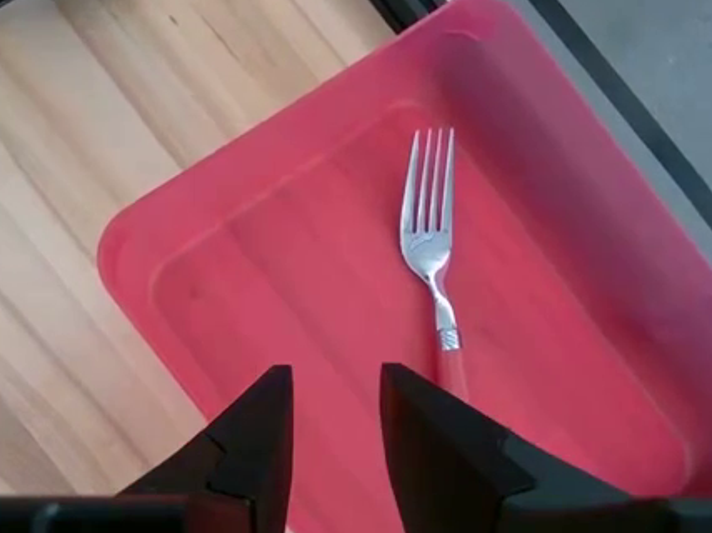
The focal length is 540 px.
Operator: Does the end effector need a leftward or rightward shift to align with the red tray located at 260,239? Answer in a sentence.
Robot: Measured against the claw, the red tray located at 260,239 lies left.
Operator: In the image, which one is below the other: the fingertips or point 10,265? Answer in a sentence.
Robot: In the image, the fingertips are below point 10,265.
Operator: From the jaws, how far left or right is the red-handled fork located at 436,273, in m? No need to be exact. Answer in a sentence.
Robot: The lateral move that lines the hand up with the red-handled fork located at 436,273 is 0.06 m to the right.
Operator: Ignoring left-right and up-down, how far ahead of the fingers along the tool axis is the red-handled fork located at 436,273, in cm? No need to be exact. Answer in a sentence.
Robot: Only counting the approach direction, the red-handled fork located at 436,273 is forward of the fingertip plane by 14 cm.
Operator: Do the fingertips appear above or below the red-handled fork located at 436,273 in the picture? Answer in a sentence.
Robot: The fingertips appear below the red-handled fork located at 436,273 in the picture.
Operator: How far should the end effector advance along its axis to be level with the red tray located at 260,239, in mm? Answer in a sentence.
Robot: The forward distance from the fingertips along the tool axis to the red tray located at 260,239 is 140 mm.
